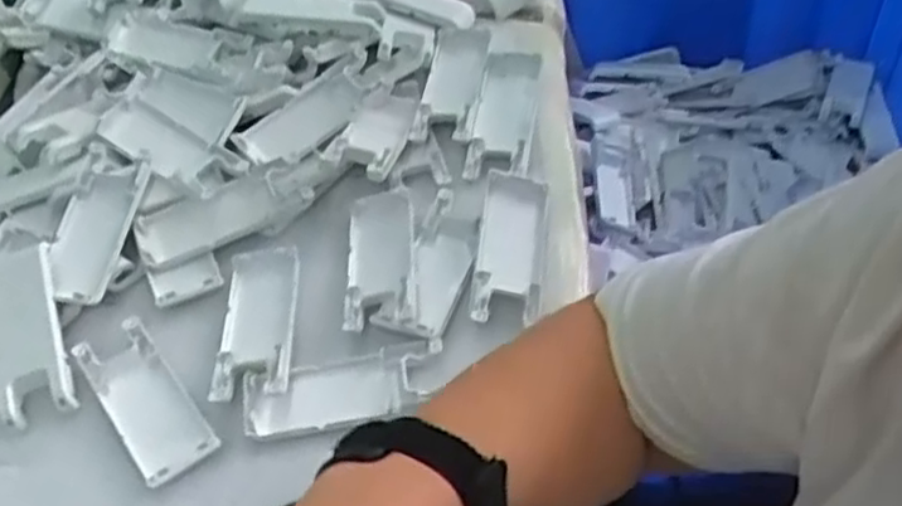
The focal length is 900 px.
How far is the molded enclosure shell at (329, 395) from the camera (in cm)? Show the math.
Edges: (242, 385), (442, 347)
True span ≈ 10.8 cm
Span in the image = √((442 − 242)² + (385 − 347)²) = 204 px
Distance from the camera = focal length × true span / span in the image = 900 × 10.8 / 204 = 47.6 cm
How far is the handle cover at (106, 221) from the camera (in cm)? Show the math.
Edges: (143, 155), (87, 306)
True span ≈ 9.6 cm
Span in the image = √((143 − 87)² + (306 − 155)²) = 161 px
Distance from the camera = focal length × true span / span in the image = 900 × 9.6 / 161 = 53.7 cm
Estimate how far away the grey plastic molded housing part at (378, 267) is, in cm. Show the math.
Edges: (398, 187), (397, 322)
True span ≈ 7.8 cm
Span in the image = √((398 − 397)² + (322 − 187)²) = 135 px
Distance from the camera = focal length × true span / span in the image = 900 × 7.8 / 135 = 52.0 cm
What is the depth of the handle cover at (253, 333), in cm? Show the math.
Edges: (255, 250), (230, 401)
True span ≈ 8.5 cm
Span in the image = √((255 − 230)² + (401 − 250)²) = 153 px
Distance from the camera = focal length × true span / span in the image = 900 × 8.5 / 153 = 50.0 cm
